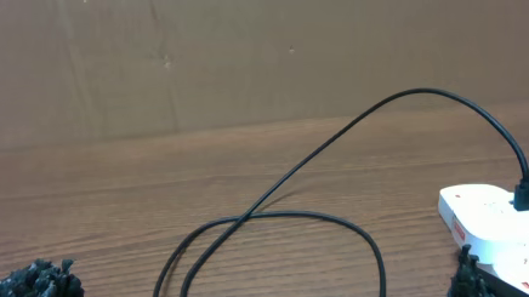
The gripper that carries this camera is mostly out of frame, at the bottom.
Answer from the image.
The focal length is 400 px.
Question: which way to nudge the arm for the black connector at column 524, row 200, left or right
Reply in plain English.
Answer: Relative to the end effector, the black connector at column 524, row 200 falls on the right.

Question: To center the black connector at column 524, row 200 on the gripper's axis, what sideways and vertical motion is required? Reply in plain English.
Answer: Aligning the claw with the black connector at column 524, row 200 in the gripper frame takes 7.5 in right and 3.4 in down.

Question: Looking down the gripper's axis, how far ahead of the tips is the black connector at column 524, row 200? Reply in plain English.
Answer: Projected onto the approach axis, the distance from the fingertips to the black connector at column 524, row 200 comes to 6.6 in.

